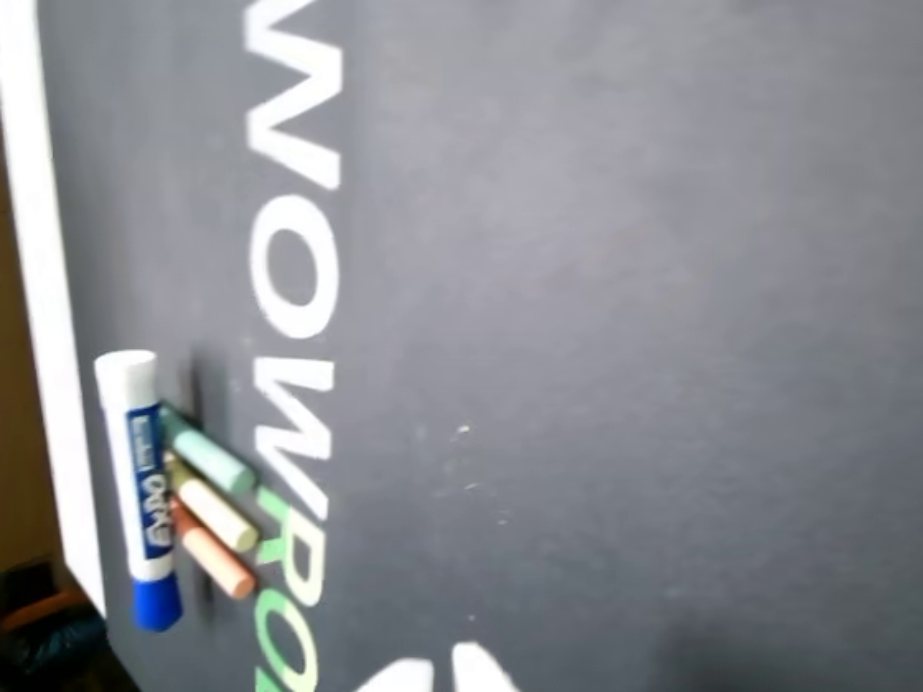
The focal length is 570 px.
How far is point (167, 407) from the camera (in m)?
0.24
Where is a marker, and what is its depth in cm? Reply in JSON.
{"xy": [139, 486], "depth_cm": 21.4}
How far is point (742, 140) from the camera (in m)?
0.08
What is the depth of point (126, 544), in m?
0.31
